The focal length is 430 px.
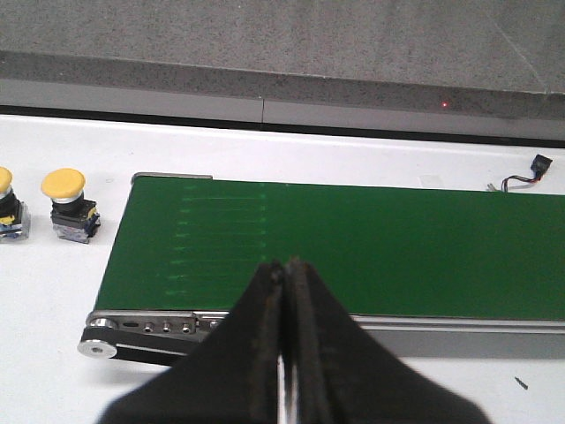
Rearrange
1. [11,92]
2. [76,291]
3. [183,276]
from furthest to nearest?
[11,92] > [76,291] > [183,276]

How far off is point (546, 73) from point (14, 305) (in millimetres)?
709

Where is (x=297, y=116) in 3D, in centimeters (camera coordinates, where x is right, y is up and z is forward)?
(2.1, 10.7, 60.7)

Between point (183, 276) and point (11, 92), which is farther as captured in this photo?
point (11, 92)

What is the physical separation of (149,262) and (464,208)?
30.9cm

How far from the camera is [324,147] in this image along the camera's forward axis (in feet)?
1.978

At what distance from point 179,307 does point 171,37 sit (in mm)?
388

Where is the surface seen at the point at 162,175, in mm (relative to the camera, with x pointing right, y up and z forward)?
(-121, 17, 436)

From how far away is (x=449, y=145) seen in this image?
2.078 ft

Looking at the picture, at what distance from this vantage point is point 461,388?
0.387 m

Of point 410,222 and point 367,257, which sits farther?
point 410,222

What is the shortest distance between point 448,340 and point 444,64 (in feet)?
1.229

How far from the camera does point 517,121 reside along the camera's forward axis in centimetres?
62.1

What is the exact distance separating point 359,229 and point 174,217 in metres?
0.174

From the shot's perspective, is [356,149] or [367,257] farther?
[356,149]

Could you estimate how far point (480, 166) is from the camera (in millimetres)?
605

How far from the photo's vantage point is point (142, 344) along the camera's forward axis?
32.3 cm

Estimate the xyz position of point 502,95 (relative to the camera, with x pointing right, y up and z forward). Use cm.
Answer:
(28.9, 12.7, 57.6)

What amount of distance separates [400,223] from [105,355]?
0.279 metres

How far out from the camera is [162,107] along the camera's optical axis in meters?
0.593

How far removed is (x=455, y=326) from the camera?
0.362 m

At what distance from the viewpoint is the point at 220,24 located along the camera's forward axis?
2.043ft

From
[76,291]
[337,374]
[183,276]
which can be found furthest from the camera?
[76,291]
